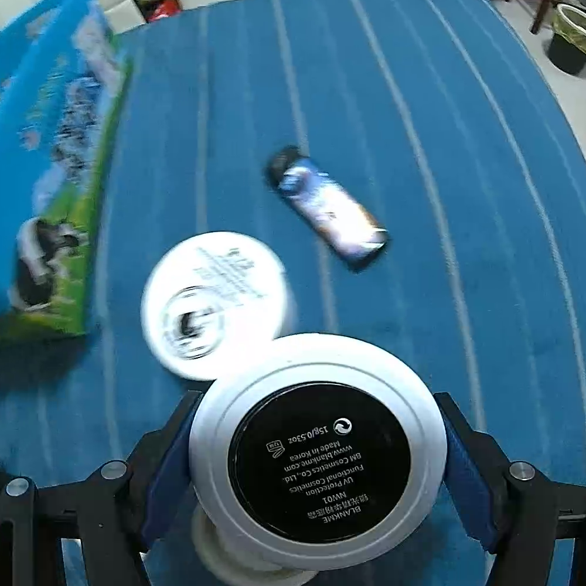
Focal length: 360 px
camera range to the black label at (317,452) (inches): 3.5
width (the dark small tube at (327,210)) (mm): 28
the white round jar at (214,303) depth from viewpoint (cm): 15.3
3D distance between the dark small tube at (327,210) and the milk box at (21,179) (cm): 16.5
